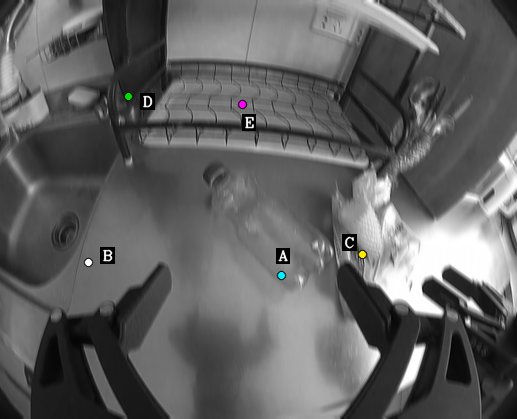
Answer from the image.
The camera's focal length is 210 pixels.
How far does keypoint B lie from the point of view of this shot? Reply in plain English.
6.8 inches from the camera.
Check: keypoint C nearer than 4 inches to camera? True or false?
false
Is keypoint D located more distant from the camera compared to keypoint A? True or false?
true
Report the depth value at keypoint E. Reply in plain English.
The camera is 12.4 inches from keypoint E.
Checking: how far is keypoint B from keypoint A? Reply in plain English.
That's roughly 8.5 inches.
